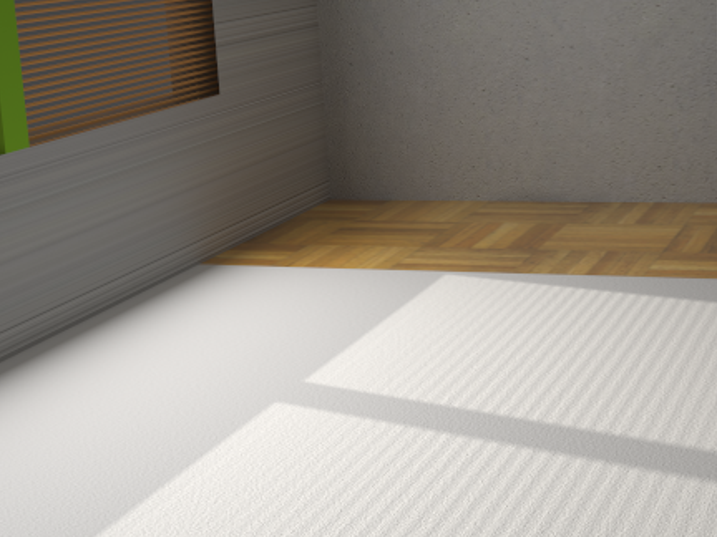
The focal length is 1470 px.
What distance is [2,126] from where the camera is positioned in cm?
477

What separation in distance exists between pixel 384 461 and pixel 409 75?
3569 mm

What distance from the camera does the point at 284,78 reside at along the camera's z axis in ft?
22.1

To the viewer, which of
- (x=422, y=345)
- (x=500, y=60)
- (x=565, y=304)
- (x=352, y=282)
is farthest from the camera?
(x=500, y=60)

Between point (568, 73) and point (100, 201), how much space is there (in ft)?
7.95

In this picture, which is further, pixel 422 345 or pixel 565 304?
pixel 565 304

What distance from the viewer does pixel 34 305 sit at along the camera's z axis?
16.3 feet

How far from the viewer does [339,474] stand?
3.63 metres

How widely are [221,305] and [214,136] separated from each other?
1.05 meters

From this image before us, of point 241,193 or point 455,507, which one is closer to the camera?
point 455,507

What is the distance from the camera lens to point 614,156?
6694 mm

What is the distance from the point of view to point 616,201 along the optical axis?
674 centimetres

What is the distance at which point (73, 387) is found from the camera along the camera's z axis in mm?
4486

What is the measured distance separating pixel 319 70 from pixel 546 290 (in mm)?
2317

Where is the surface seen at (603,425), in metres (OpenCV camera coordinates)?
(0.64, 0.41, 3.85)

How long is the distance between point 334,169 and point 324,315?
223 centimetres

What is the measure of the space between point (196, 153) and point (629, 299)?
194 centimetres

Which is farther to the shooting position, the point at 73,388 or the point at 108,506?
the point at 73,388

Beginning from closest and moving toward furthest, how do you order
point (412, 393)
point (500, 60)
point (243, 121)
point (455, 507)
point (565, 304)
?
point (455, 507) → point (412, 393) → point (565, 304) → point (243, 121) → point (500, 60)

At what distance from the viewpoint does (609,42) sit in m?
6.58

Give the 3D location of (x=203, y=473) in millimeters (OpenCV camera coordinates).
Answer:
(-388, 510, 3703)

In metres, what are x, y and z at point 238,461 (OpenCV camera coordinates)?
(-0.31, 0.49, 3.77)

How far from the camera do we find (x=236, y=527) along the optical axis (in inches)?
132
